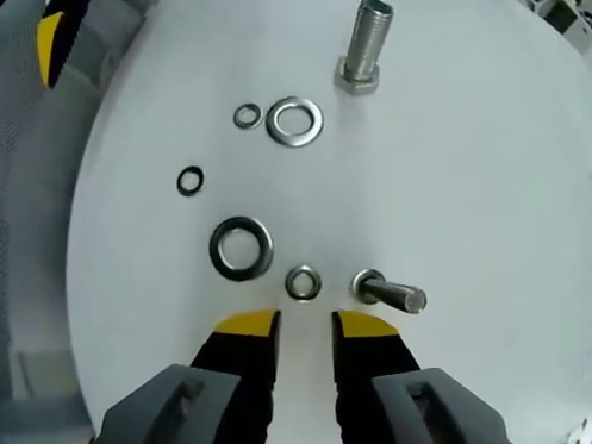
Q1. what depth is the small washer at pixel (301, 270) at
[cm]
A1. About 13.2 cm

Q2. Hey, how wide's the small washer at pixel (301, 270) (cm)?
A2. About 1.9 cm

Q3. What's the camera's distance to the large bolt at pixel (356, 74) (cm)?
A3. About 14.5 cm

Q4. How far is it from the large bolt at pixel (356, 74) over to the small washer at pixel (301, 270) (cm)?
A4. About 12.5 cm

